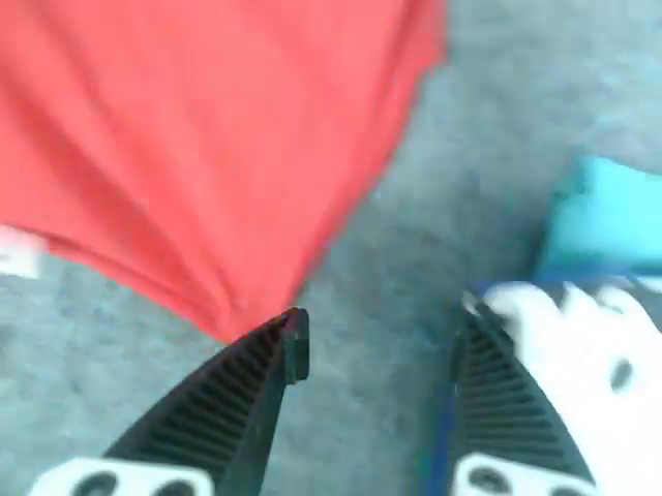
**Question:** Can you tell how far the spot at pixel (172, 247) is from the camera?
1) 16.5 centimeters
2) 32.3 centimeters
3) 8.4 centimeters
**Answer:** 1)

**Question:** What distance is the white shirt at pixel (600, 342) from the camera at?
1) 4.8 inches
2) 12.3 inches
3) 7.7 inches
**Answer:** 1)

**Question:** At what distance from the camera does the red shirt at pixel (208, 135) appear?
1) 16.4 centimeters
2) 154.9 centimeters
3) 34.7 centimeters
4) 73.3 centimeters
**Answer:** 1)

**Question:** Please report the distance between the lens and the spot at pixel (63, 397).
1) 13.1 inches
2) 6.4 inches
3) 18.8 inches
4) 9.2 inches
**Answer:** 2)

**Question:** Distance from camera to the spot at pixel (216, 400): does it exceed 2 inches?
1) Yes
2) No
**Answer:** 1)

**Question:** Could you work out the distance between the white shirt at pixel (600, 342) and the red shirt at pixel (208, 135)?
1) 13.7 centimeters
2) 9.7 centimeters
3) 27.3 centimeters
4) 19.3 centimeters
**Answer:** 1)

